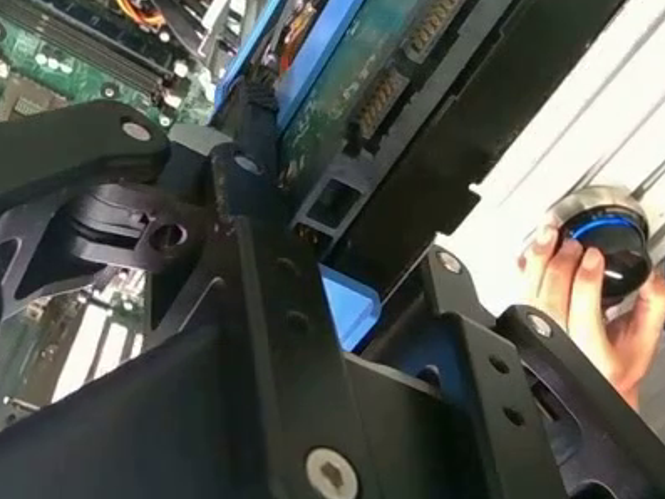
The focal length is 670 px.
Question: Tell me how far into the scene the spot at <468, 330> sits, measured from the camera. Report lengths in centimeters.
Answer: ~10.1 cm

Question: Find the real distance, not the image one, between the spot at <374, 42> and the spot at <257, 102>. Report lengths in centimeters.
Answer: ~4.2 cm

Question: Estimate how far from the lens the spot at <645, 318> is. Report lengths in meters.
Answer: ~0.481 m

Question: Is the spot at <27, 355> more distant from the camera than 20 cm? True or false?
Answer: True

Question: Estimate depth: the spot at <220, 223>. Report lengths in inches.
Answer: ~4.0 in

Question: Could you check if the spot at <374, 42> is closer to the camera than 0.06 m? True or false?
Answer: False

